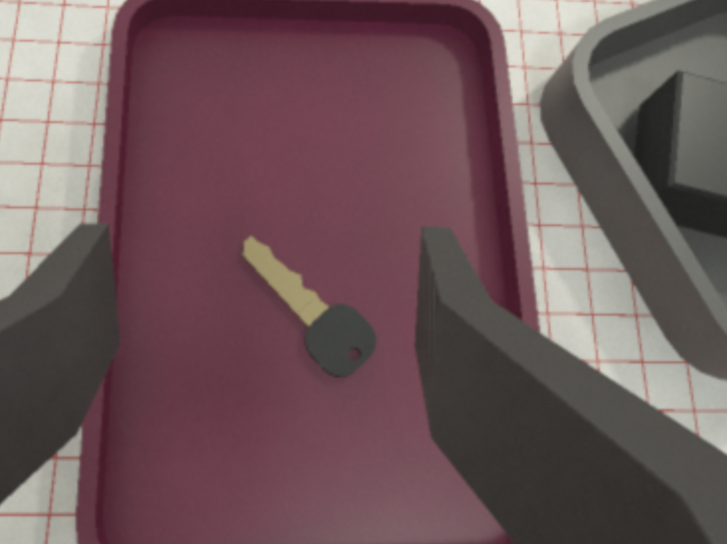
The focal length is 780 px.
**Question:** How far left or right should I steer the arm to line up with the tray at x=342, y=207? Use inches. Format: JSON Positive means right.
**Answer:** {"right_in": 0.5}

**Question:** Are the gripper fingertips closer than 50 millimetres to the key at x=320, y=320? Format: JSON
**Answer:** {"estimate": false}

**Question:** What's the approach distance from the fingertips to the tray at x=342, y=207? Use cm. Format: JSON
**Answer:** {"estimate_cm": 12.4}

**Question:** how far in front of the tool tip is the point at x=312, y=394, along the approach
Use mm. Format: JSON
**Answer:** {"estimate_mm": 85}

